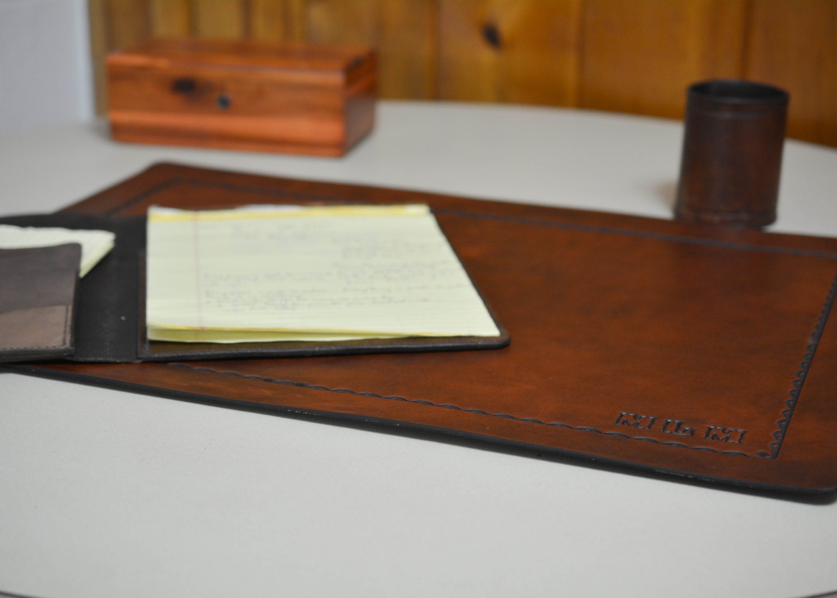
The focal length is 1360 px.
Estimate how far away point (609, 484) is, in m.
0.749
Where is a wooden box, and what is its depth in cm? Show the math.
Position in the image: (243, 95)
Edge pixels: (110, 92), (373, 100)
Size in pixels = sqrt((373 - 110)^2 + (100 - 92)^2) = 263 px
Real size: about 23.7 cm
Depth = focal length * real size / size in pixels = 1360 * 23.7 / 263 = 122.6 cm
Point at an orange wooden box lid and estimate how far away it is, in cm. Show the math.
Position in the image: (248, 56)
Edge pixels: (112, 53), (368, 61)
Size in pixels = sqrt((368 - 112)^2 + (61 - 53)^2) = 256 px
Real size: about 23.3 cm
Depth = focal length * real size / size in pixels = 1360 * 23.3 / 256 = 123.8 cm
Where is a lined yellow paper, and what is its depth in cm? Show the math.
Position in the image: (307, 276)
Edge pixels: (149, 271), (470, 283)
Size in pixels = sqrt((470 - 149)^2 + (283 - 271)^2) = 321 px
Real size: about 21.1 cm
Depth = focal length * real size / size in pixels = 1360 * 21.1 / 321 = 89.4 cm
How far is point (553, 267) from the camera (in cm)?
94.5
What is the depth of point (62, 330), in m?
0.824
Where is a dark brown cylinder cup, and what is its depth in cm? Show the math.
Position in the image: (731, 152)
Edge pixels: (721, 223), (741, 80)
Size in pixels = sqrt((741 - 721)^2 + (223 - 80)^2) = 144 px
Real size: about 10.9 cm
Depth = focal length * real size / size in pixels = 1360 * 10.9 / 144 = 102.9 cm
